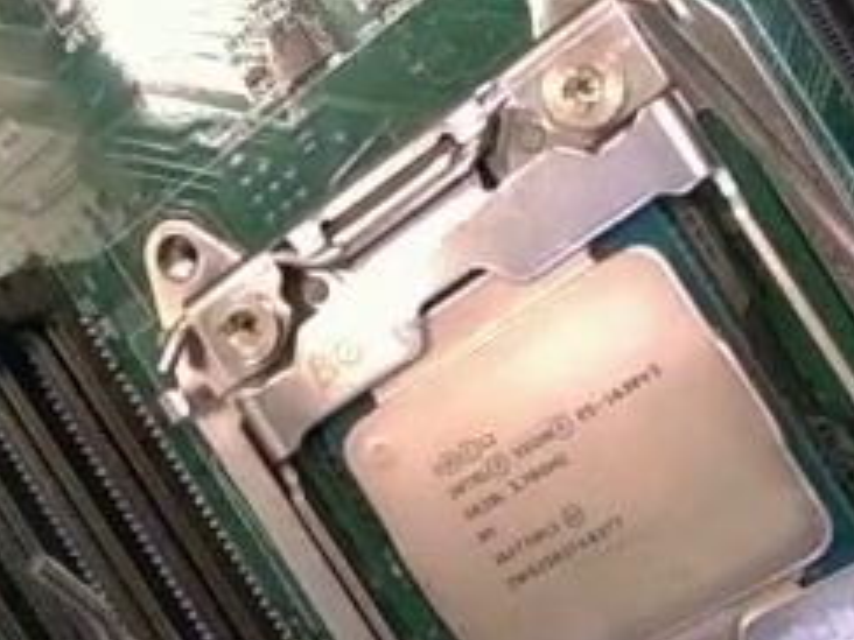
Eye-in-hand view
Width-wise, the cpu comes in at 4.3 cm.
